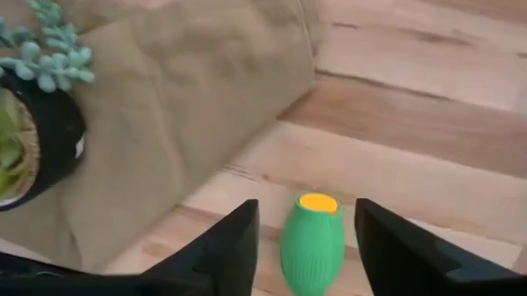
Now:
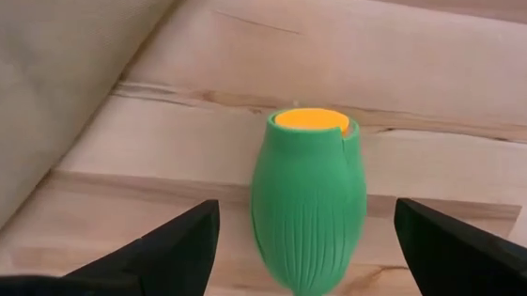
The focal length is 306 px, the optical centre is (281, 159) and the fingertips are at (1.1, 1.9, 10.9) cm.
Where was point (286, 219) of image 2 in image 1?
[297, 251]
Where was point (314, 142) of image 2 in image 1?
[316, 216]
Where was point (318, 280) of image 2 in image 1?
[310, 288]
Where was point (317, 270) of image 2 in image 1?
[310, 282]
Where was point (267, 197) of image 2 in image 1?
[289, 242]
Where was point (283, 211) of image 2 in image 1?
[296, 247]
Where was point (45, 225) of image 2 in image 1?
[165, 233]
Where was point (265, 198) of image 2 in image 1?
[288, 239]
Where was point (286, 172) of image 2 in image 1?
[300, 227]
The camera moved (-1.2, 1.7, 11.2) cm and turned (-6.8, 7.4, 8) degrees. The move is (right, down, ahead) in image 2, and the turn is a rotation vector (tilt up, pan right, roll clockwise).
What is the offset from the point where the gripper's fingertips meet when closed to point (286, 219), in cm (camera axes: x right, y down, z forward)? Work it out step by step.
In image 1: (297, 251)
Lens distortion: small
Without the rotation = (297, 251) rotated by (6.8, -7.4, -8) degrees = (267, 212)
Shift in x = 267 - 286 = -19 px
Pixels from centre = 267 - 281 = -14 px
Depth = (focal length · move right - pixels from centre · move ahead) / shift = (306 · (-1.2) - (-14) · 11.2) / (-19) = (-367.2 - (-156.8)) / (-19) = -210.4 / (-19) = 11.1 cm
Right of the camera = (x - centre x) · depth / focal length = (286 - 281) · 11.1 / 306 = 0.2 cm
Down from the camera = (y - centre y) · depth / focal length = (219 - 159) · 11.1 / 306 = 2.2 cm
From the fingertips = (right, down, depth) - fingertips = (0.2, 2.2, 11.1) - (1.1, 1.9, 10.9) = (-0.9, 0.3, 0.2) cm
Is that point where the fingertips would close? yes
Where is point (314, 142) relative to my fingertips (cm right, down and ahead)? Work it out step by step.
In image 1: (316, 216)
Lens distortion: small
Without the rotation = (316, 216) rotated by (6.8, -7.4, -8) degrees = (281, 176)
Shift in y = 176 - 142 = 34 px
Pixels from centre = 176 - 159 = 17 px
Depth = (focal length · move down - pixels from centre · move ahead) / shift = (306 · 1.7 - 17 · 11.2) / 34 = (520.2 - 190.4) / 34 = 329.8 / 34 = 9.7 cm
Right of the camera = (x - centre x) · depth / focal length = (314 - 281) · 9.7 / 306 = 1.0 cm
Down from the camera = (y - centre y) · depth / focal length = (142 - 159) · 9.7 / 306 = -0.5 cm
From the fingertips = (right, down, depth) - fingertips = (1.0, -0.5, 9.7) - (1.1, 1.9, 10.9) = (-0.1, -2.4, -1.2) cm
Is that point where the fingertips would close? no
